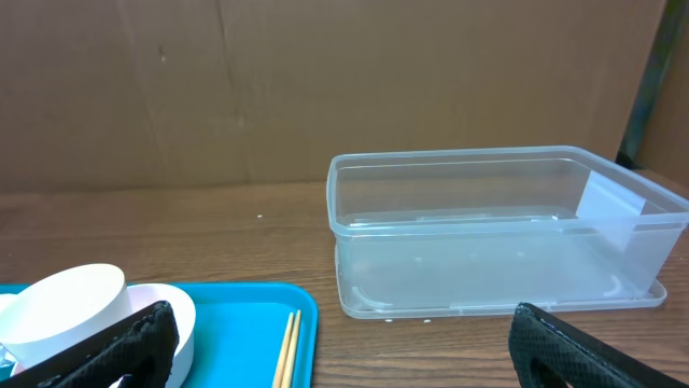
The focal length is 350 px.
**Question:** how far is the white cup seen at (70, 305) in front of gripper along the direction its pointing
Measure in inches. Tell me briefly.
**Answer:** 4.5 inches along the approach axis.

**Question:** What's the left-right separation from the fingertips to the white cup seen at (70, 305) (inches)? Tell me briefly.
**Answer:** 7.5 inches left to line up with the white cup seen at (70, 305).

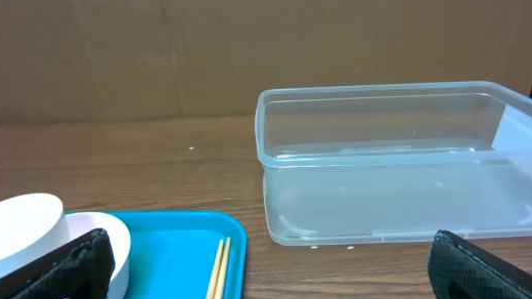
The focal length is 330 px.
**Question:** how far is the white cup seen at (11, 232) in front of gripper along the direction its pointing
Measure in inches. Tell me briefly.
**Answer:** 4.5 inches along the approach axis.

**Question:** What's the left-right separation from the fingertips to the white cup seen at (11, 232) (inches)? Tell me briefly.
**Answer:** 7.5 inches left to line up with the white cup seen at (11, 232).

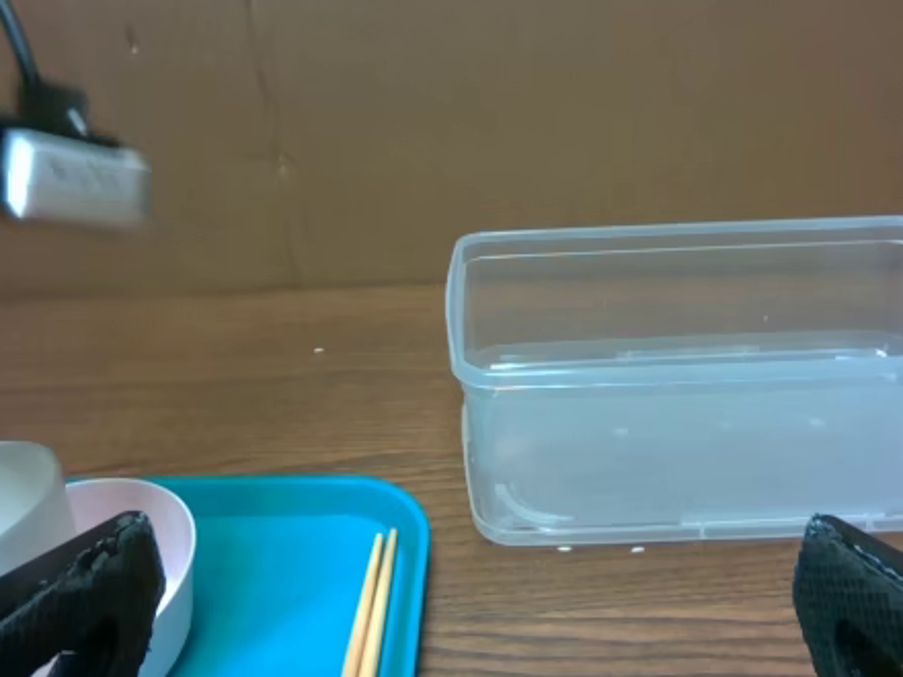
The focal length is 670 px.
**Question:** how far is the white cup seen at (3, 522) in front of gripper along the direction its pointing
Measure in inches. Tell me briefly.
**Answer:** 4.5 inches along the approach axis.

**Question:** What's the left-right separation from the fingertips to the white cup seen at (3, 522) (inches)? Tell me briefly.
**Answer:** 6.9 inches left to line up with the white cup seen at (3, 522).

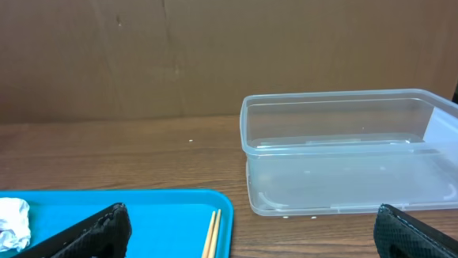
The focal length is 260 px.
**Question:** how far is the teal tray seen at (169, 212) in front of gripper along the direction its pointing
Measure in inches. Tell me briefly.
**Answer:** 7.6 inches along the approach axis.

**Question:** What's the left-right separation from the fingertips to the teal tray seen at (169, 212) (inches)? Tell me briefly.
**Answer:** 4.4 inches left to line up with the teal tray seen at (169, 212).

